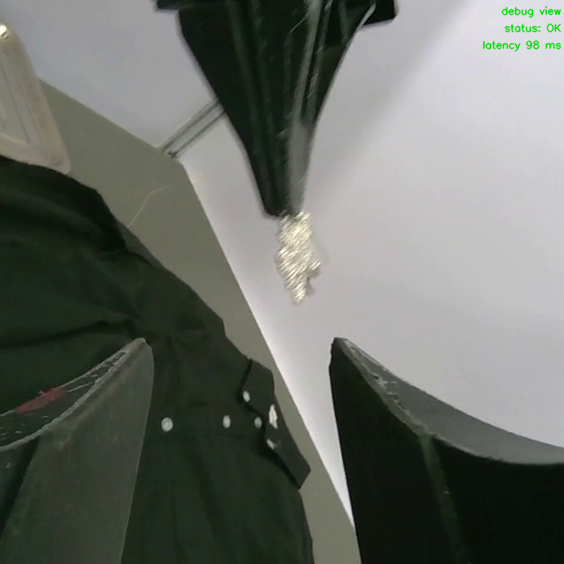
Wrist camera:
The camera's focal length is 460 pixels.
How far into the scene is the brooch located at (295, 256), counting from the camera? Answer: ~19.0 centimetres
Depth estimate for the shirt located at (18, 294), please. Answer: ~36.6 centimetres
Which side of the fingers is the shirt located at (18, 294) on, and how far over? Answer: 18.3 centimetres left
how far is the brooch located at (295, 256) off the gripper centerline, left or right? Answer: 2.2 centimetres right
